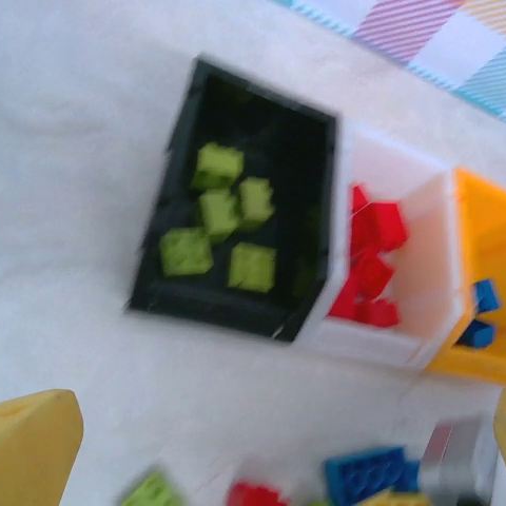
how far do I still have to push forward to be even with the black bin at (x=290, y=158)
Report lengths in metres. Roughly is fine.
0.31 m more.
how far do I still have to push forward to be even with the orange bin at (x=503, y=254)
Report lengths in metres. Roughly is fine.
0.32 m more.
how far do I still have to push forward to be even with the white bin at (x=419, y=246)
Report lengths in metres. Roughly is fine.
0.27 m more.
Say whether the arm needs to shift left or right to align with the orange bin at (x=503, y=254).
Right!
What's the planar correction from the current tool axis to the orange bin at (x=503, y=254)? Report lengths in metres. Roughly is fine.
Go 0.23 m right and 0.12 m down.
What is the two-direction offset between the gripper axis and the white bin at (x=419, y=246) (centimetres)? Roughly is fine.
Move 12 cm right and 9 cm down.
